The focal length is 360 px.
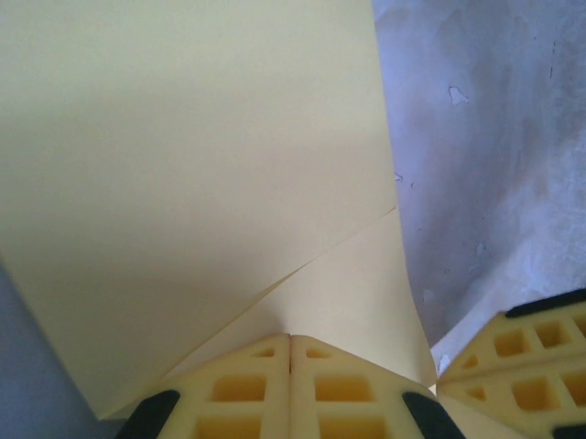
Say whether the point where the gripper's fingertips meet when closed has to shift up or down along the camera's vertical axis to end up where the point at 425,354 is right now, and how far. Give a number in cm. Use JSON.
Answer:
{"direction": "down", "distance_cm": 2.0}

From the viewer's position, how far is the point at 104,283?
0.07 metres

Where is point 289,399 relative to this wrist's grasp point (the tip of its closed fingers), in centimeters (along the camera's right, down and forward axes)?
(0.0, -0.3, -3.1)

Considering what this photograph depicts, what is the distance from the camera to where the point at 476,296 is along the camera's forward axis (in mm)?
173

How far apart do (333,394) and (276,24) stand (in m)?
0.08

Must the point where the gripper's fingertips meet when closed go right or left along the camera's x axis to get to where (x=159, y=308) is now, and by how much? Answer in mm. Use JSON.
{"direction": "left", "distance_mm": 26}

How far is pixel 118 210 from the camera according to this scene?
0.07 m

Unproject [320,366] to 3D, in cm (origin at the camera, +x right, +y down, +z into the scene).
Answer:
(0.7, 3.0, 7.4)

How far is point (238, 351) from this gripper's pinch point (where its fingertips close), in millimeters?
18

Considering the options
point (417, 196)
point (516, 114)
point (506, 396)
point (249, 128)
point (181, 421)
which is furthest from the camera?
point (516, 114)

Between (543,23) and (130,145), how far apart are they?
0.739ft

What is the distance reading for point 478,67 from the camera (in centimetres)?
14.8

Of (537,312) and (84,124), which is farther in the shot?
(537,312)

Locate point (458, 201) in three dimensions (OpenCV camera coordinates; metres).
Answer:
(0.071, -0.009, 0.150)

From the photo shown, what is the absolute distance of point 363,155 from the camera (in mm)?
108

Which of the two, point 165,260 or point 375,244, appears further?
point 375,244

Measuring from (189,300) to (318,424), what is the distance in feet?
0.12

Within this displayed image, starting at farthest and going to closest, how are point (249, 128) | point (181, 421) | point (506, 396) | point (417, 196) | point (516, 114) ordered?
point (516, 114), point (417, 196), point (506, 396), point (249, 128), point (181, 421)

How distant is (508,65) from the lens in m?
0.17

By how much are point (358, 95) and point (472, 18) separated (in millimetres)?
78

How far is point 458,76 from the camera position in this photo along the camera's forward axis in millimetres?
139

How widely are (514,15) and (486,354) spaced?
0.15m

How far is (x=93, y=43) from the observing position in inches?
2.38

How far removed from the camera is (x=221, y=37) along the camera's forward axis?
7.5cm

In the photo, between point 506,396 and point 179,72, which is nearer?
point 179,72

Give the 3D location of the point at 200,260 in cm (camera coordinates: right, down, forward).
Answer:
(-1.9, 0.8, 7.7)
